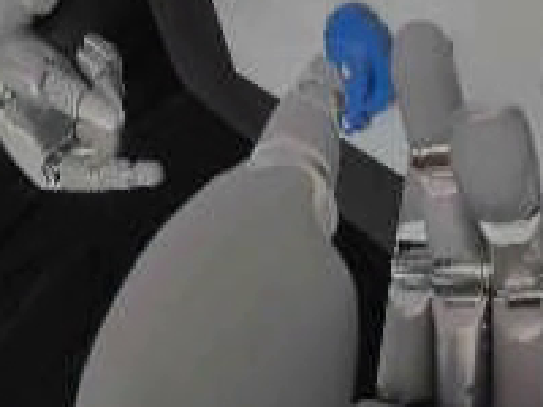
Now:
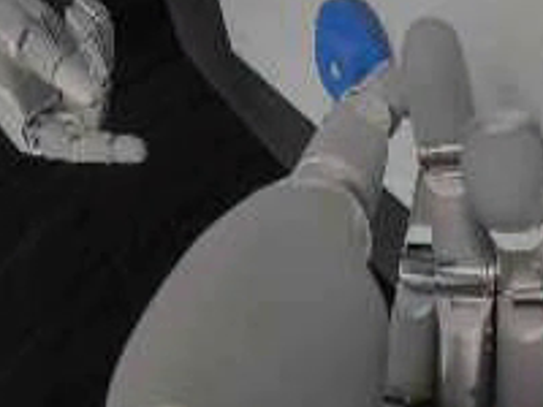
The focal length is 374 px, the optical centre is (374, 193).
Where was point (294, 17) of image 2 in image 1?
[300, 32]
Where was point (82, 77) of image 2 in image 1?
[103, 109]
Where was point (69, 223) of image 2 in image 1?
[82, 263]
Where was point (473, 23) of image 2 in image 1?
[465, 15]
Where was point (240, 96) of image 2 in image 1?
[246, 114]
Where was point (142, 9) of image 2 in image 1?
[135, 46]
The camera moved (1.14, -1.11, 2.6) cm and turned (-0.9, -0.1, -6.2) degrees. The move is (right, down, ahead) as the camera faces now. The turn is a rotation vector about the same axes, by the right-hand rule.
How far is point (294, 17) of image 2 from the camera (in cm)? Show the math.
Same point in image 1: (300, 32)
Lens distortion: too large to triangulate
Depth by eye ≈ 26.0 cm
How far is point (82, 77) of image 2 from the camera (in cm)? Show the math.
Same point in image 1: (103, 109)
Lens distortion: too large to triangulate
Depth by eye ≈ 18.2 cm
